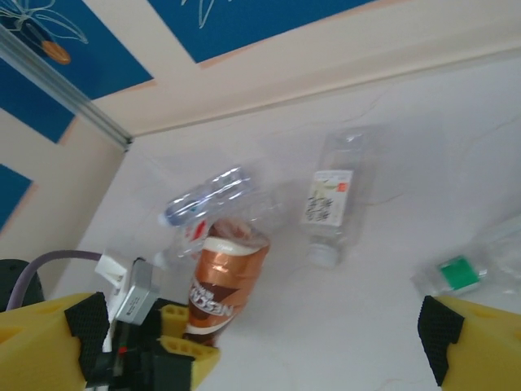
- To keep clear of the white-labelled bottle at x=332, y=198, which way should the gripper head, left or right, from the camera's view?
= left
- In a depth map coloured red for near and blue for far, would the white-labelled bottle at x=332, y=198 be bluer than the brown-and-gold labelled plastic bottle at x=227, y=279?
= yes
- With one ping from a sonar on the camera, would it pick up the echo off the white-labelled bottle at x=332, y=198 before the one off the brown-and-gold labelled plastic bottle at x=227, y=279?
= no
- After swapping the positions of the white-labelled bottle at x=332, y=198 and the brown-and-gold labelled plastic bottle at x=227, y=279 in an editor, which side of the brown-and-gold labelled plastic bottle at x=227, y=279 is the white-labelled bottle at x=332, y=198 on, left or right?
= left
